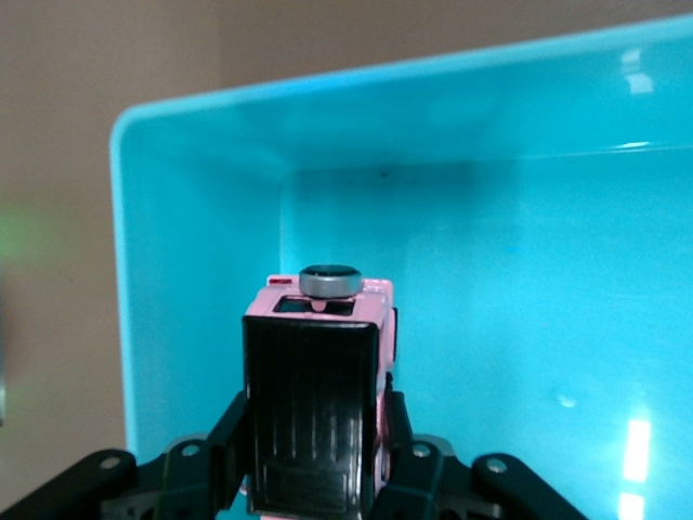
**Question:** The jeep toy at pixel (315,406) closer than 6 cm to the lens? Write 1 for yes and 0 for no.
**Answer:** 0

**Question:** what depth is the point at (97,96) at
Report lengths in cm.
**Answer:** 29.2 cm

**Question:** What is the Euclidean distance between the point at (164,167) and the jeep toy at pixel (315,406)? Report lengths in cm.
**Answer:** 11.0 cm

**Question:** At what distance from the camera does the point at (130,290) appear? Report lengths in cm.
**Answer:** 15.3 cm

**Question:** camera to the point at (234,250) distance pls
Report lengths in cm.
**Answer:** 20.5 cm

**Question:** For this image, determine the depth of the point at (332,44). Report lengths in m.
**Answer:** 0.223 m

